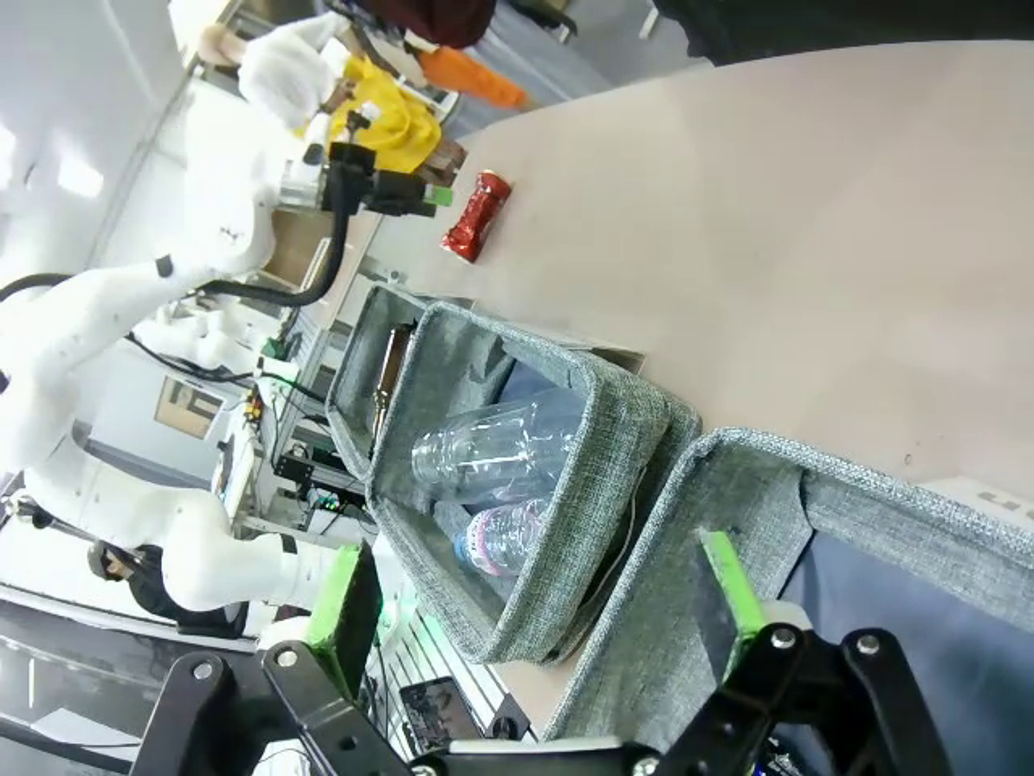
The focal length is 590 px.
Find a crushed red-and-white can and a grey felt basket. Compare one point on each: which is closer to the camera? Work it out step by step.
Crushed red-and-white can: at (464, 238), depth: about 77.4 cm
Grey felt basket: at (461, 359), depth: about 60.5 cm
Comparison: 60.5 < 77.4
Closer to the camera: grey felt basket
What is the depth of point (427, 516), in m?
0.606
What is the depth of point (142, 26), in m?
3.002
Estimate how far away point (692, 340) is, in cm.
42.2
